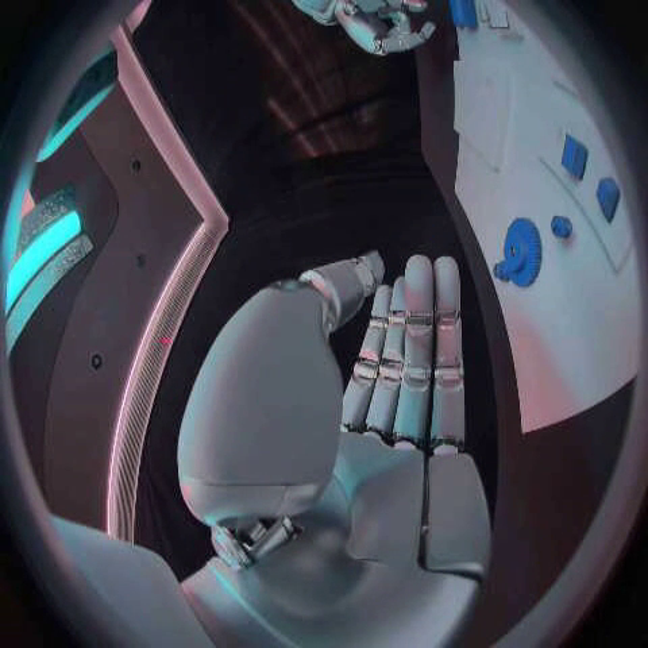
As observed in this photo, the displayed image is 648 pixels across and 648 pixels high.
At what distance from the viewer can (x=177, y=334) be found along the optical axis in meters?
1.048

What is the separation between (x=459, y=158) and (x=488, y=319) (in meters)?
0.246

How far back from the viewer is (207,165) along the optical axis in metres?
1.250

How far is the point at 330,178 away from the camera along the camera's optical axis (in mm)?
1237

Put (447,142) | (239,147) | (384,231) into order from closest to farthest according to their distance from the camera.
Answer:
(447,142) < (384,231) < (239,147)

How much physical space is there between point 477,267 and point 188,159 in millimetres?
2087

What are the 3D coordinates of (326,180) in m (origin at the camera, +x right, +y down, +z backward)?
(-0.005, -0.895, -1.255)

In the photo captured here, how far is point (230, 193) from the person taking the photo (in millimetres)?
1469

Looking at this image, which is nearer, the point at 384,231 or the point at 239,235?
the point at 384,231

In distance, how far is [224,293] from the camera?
3.423 feet

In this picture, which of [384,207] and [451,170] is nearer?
[451,170]

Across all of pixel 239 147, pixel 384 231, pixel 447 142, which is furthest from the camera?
pixel 239 147

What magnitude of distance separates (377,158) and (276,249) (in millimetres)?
918

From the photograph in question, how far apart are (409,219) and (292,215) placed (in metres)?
0.786

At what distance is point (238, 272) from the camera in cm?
109.7

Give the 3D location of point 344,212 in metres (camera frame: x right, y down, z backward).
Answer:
(0.107, -0.524, -0.995)

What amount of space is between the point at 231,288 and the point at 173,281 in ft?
1.746

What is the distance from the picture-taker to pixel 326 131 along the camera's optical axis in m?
1.055

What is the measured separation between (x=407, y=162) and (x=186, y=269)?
171.0 centimetres

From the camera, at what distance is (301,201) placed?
1.235 metres

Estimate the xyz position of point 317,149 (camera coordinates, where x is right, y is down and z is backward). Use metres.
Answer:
(-0.067, -1.075, -1.160)

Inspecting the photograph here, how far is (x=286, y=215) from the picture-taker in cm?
121.2
